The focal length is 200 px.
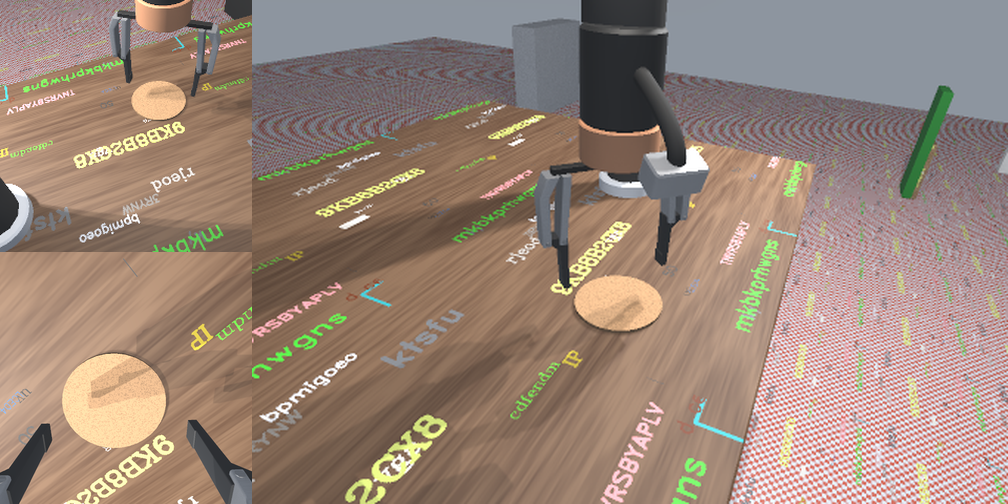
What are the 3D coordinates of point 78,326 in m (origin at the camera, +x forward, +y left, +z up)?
(0.164, 0.038, 0.042)

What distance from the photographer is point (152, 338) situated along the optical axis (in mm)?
170

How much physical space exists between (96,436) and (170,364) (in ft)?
0.316

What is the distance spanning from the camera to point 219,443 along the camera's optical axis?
205 mm

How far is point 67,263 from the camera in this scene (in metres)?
0.150

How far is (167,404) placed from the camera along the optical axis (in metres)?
0.190

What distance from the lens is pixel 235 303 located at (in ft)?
0.537

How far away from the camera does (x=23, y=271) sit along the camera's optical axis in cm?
15.0

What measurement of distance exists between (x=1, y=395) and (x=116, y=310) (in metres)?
0.128

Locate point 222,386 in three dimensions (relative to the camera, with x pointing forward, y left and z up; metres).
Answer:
(0.186, -0.086, -0.008)

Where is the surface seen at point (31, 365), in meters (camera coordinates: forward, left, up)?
(0.173, 0.082, 0.011)

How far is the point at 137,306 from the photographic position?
0.161 meters

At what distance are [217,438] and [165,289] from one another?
147 millimetres

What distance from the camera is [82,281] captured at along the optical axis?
0.154 meters

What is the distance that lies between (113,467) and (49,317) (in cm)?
15.6

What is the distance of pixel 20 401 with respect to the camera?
184 mm
